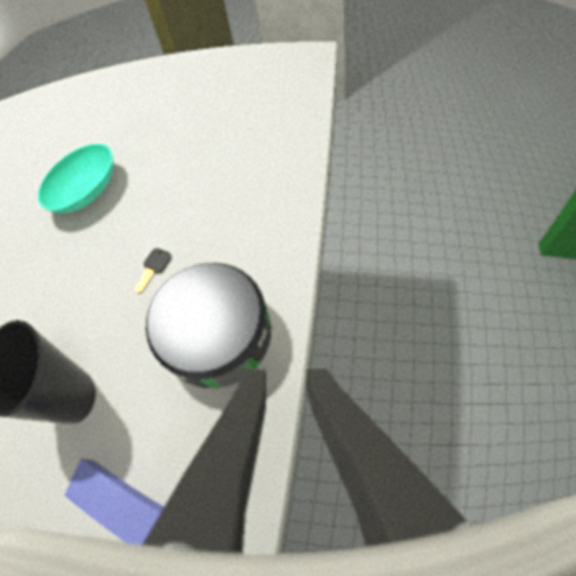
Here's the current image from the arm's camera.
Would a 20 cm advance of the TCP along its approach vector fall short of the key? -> No
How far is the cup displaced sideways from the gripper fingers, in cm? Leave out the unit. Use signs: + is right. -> -19.5
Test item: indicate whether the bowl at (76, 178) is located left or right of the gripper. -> left
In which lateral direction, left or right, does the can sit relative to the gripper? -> left
